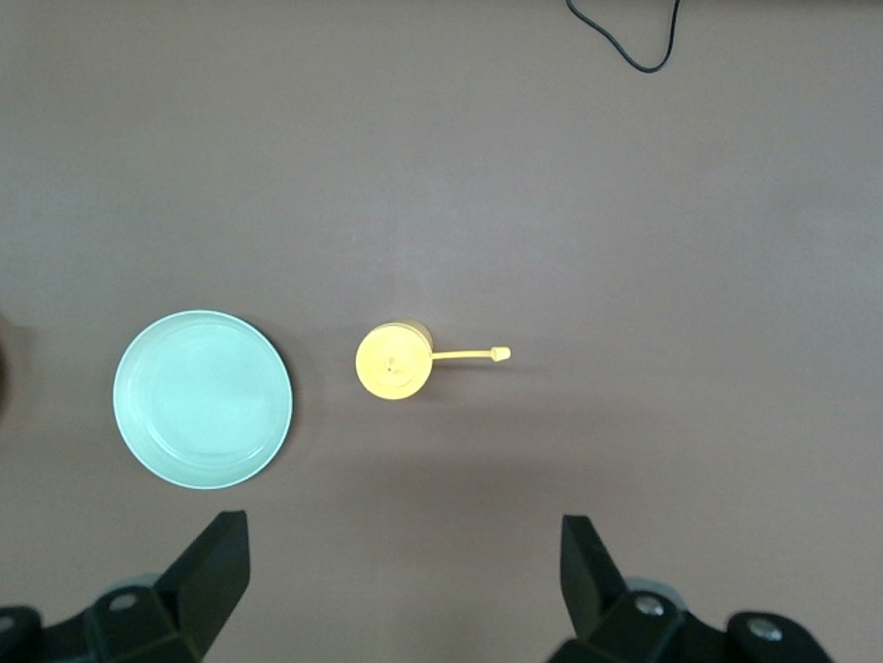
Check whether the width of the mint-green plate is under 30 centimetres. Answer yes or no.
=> yes
